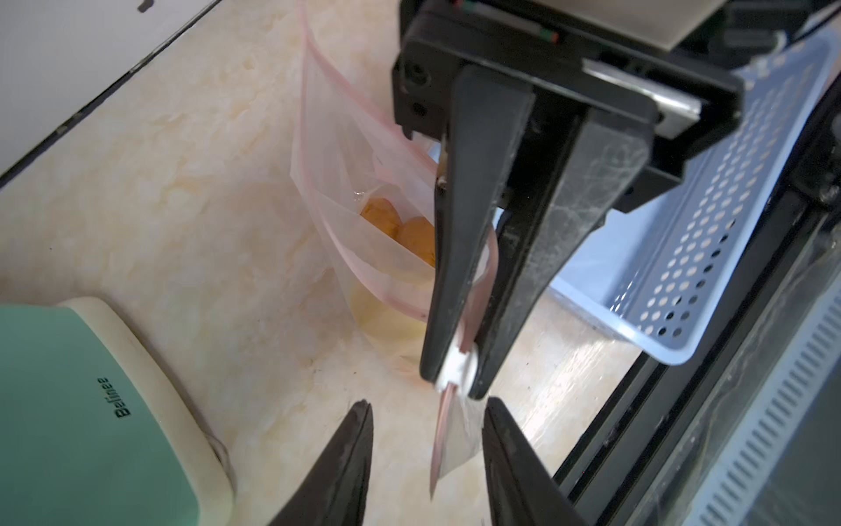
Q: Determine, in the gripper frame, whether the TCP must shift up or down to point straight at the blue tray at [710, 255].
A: Down.
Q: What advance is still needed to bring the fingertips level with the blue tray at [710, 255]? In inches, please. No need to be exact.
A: Approx. 6 inches.
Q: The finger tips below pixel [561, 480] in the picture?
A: No.
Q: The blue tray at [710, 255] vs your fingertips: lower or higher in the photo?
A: Higher.
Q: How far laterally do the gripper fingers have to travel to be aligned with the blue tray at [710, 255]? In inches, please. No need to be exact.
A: 9 inches right.
